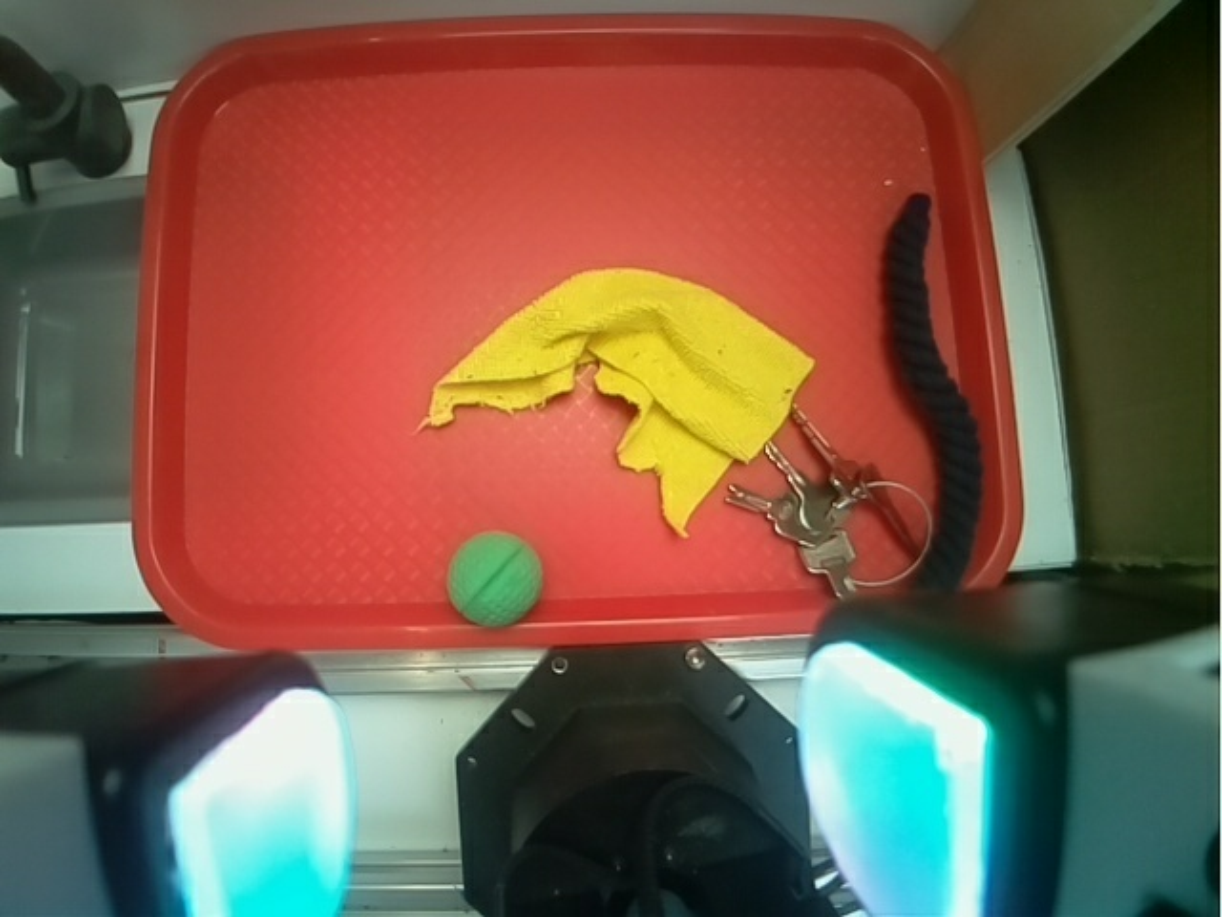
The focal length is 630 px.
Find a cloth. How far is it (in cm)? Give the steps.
Location: (659, 363)
Edges: (498, 327), (766, 443)
Apparent span = sqrt((766 - 498)^2 + (443 - 327)^2) = 292 px
Actual span ≈ 13.8 cm
Depth = focal length * actual span / apparent span = 630 * 13.8 / 292 = 29.8 cm
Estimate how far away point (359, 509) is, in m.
0.299
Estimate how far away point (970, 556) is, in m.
0.292
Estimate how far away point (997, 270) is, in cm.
30.1
